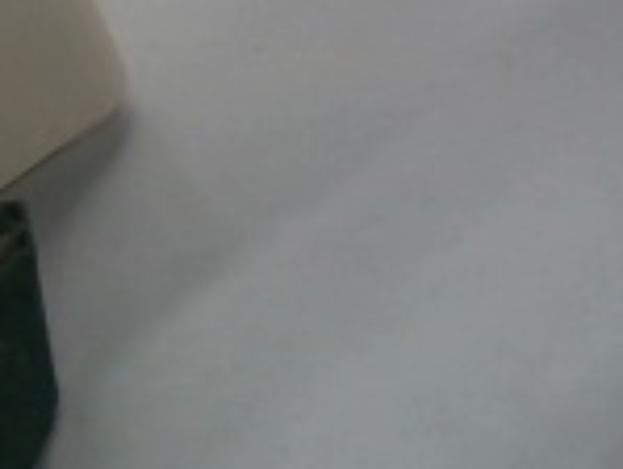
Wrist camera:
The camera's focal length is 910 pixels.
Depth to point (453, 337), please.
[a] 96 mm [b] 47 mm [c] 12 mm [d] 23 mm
a

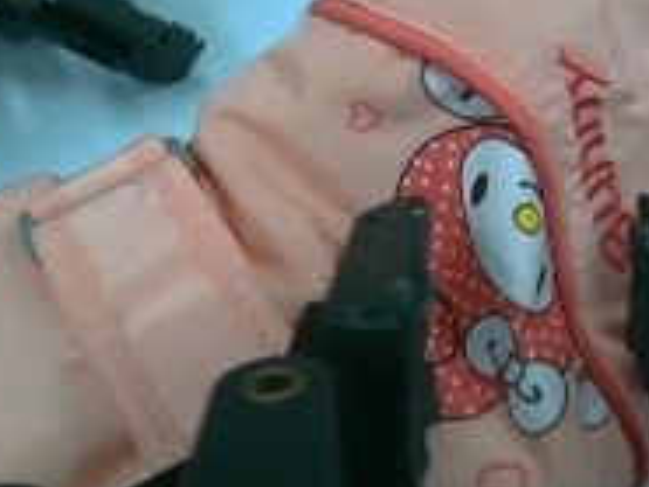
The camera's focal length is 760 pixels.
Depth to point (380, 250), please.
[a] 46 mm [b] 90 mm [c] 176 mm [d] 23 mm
b

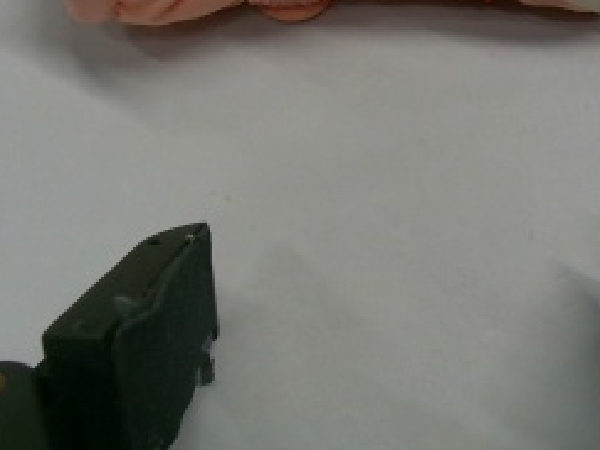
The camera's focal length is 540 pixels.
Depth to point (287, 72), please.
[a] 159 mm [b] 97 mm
a

